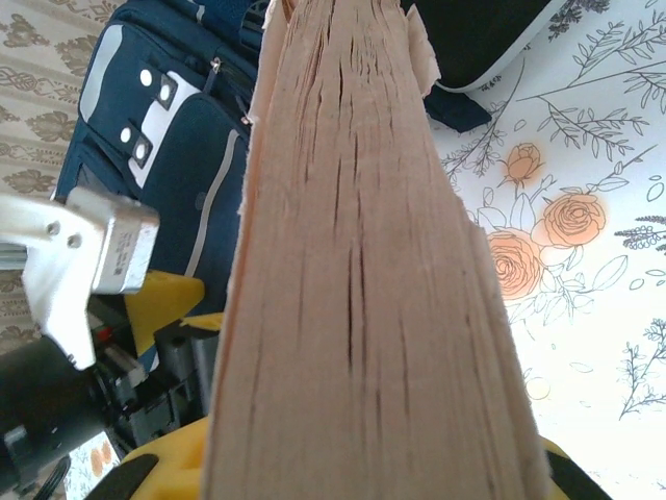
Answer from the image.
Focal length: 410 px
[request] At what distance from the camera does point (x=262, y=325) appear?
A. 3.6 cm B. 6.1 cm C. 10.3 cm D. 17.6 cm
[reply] B. 6.1 cm
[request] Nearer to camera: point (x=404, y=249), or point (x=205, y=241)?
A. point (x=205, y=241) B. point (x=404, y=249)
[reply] B. point (x=404, y=249)
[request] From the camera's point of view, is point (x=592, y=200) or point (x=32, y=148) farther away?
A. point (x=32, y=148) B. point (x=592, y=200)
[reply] A. point (x=32, y=148)
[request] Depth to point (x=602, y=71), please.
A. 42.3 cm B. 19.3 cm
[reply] B. 19.3 cm
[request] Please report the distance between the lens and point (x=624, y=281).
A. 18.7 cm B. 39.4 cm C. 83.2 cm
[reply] A. 18.7 cm
